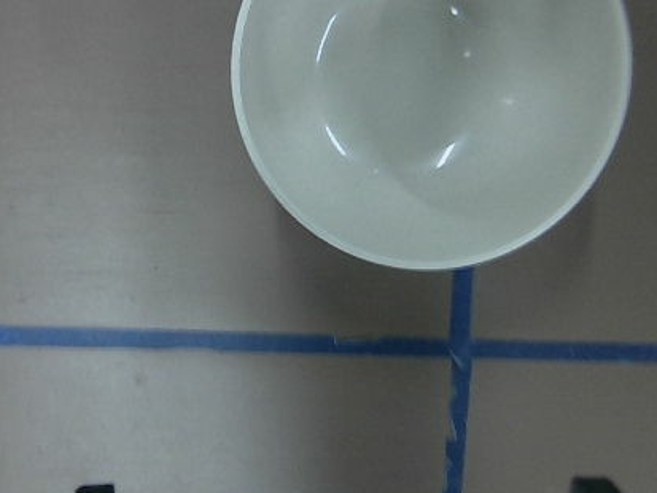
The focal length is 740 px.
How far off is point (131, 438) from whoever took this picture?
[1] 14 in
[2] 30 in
[1]
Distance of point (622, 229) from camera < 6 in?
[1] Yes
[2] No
[2]
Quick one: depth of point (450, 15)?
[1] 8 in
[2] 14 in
[2]
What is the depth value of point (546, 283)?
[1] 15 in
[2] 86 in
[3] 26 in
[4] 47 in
[1]
